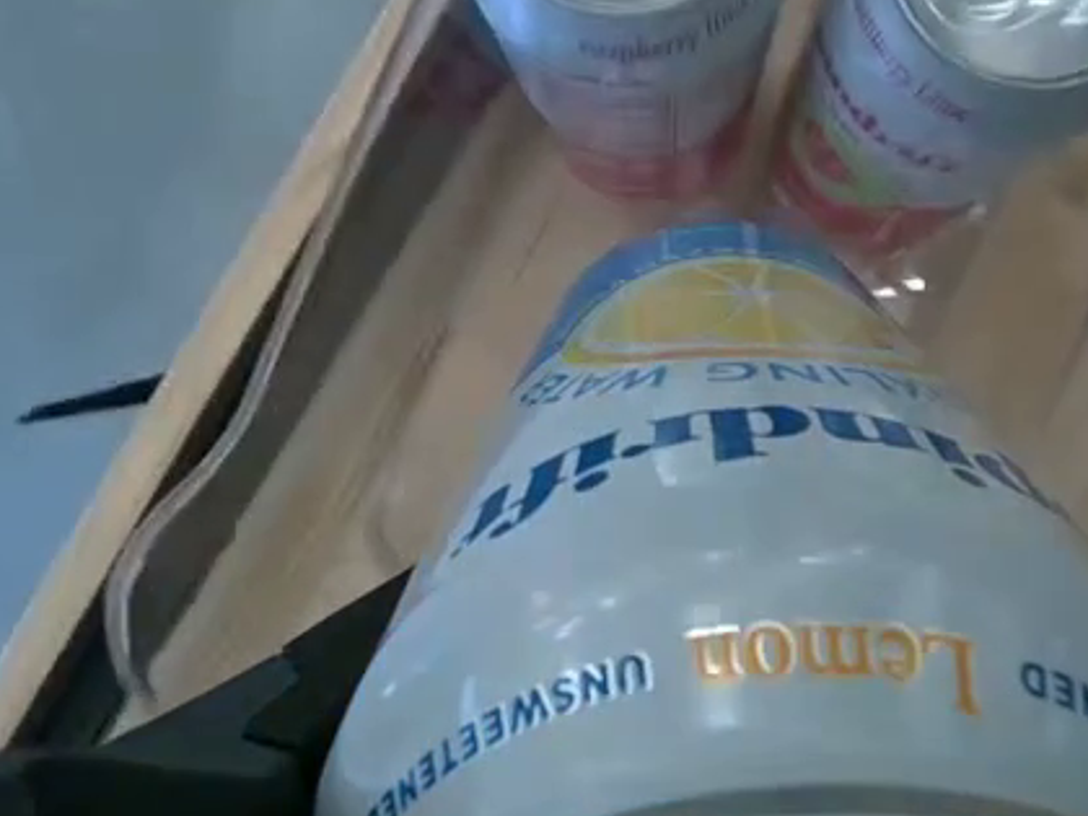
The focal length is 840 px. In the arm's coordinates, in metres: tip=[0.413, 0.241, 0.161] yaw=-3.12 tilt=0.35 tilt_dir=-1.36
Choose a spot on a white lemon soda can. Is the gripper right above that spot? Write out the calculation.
White lemon soda can: pixel (760, 669)
Going straight down, the gripper lands at: (738, 588)
Offset right in the image ≈ 0.000 m
Offset up in the image ≈ 0.005 m (as if seen from straight overhead; perspective puts the point's pixel below the landing spot)
Image right, in the arm's axes = (cos(yaw), sin(yaw)) = (cos(-3.12), sin(-3.12)) = (-1.000, -0.022)
Image up, in the arm's axes = (-sin(yaw), cos(yaw)) = (0.022, -1.000)
Move = offset right * image right + offset up * image up = 0.000 * (-1.000, -0.022) + 0.005 * (0.022, -1.000) = (0.000, -0.005) m
Goal = tip + move = (0.413, 0.241) + (0.000, -0.005) = (0.413, 0.236) m
Length of the move = sqrt(0.000^2 + (-0.005)^2) = 0.005 m
Lined up (within 0.02 m)? 0.005 < 0.02, so yes
